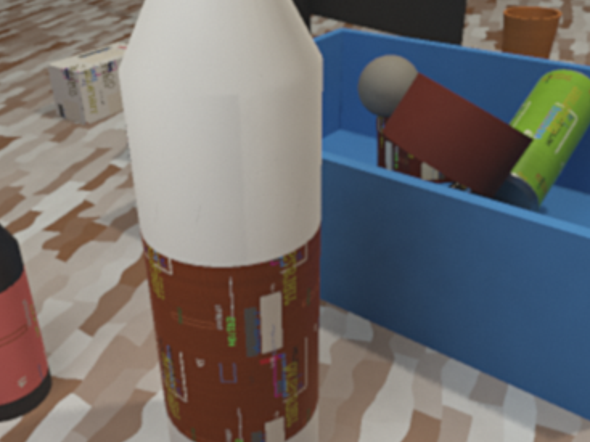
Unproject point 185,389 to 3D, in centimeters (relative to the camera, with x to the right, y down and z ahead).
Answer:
(-5.5, 8.5, 34.2)

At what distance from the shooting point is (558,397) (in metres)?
0.44

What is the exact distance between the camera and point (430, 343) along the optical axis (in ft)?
1.59

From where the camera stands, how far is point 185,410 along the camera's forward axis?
35.0cm

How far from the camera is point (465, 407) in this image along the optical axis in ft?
1.44

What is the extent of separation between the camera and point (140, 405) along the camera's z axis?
437mm

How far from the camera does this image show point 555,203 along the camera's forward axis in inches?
26.16

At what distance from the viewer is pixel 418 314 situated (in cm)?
48.1

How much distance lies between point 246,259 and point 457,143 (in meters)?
0.22

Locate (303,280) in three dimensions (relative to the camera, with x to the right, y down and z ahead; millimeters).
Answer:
(4, 28, 322)

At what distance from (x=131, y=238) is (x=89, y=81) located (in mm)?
322

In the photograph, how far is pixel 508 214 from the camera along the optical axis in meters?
0.41

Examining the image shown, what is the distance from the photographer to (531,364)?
440 mm

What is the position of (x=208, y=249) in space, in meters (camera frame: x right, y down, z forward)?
(-0.037, 0.012, 0.293)
